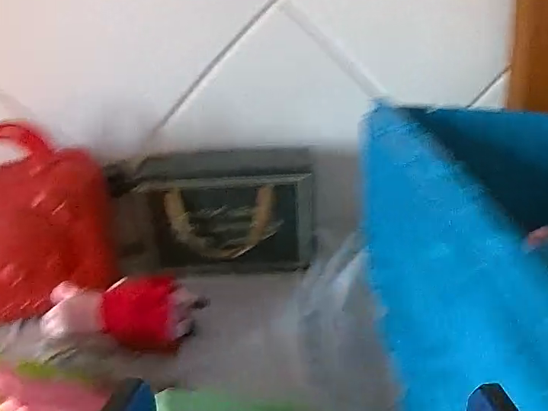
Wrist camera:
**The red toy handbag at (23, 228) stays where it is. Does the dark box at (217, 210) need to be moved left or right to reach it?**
Left.

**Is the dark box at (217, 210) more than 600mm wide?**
No.

